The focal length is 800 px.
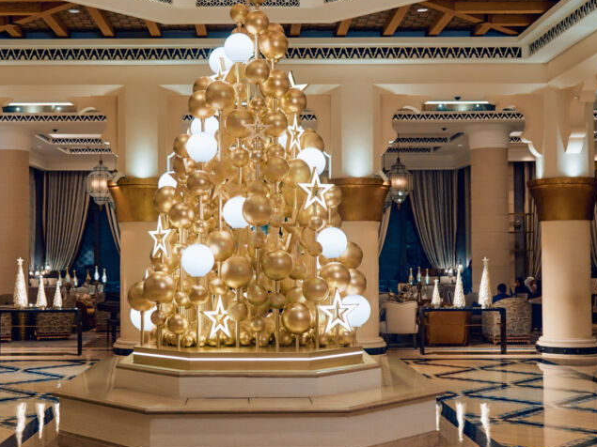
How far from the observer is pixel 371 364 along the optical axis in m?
5.30

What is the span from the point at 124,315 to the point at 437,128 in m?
7.48

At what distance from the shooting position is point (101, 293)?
14.8 m

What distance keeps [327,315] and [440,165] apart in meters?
14.6

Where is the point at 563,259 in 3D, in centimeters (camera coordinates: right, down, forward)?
(322, 44, 997)

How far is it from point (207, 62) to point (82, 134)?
6207 mm

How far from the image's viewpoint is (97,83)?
9700 millimetres

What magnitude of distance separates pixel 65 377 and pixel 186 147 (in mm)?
3948

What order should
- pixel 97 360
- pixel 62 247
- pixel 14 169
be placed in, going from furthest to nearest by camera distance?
pixel 62 247, pixel 14 169, pixel 97 360

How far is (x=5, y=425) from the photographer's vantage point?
18.7 ft

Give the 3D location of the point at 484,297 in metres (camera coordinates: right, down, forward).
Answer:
(2.57, 1.02, 11.24)

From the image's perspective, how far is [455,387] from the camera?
306 inches

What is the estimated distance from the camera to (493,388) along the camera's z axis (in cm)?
771

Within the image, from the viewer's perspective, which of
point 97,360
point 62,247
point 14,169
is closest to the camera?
point 97,360

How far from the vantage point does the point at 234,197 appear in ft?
17.0

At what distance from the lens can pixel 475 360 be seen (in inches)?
393

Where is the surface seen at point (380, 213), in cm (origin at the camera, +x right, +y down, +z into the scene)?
(100, -12, 990)

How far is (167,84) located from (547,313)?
17.9 feet

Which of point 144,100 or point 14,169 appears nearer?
point 144,100

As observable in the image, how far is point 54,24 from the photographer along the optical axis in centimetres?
895

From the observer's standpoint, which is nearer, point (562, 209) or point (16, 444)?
point (16, 444)

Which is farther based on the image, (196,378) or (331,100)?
(331,100)

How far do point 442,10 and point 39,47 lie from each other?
4795mm
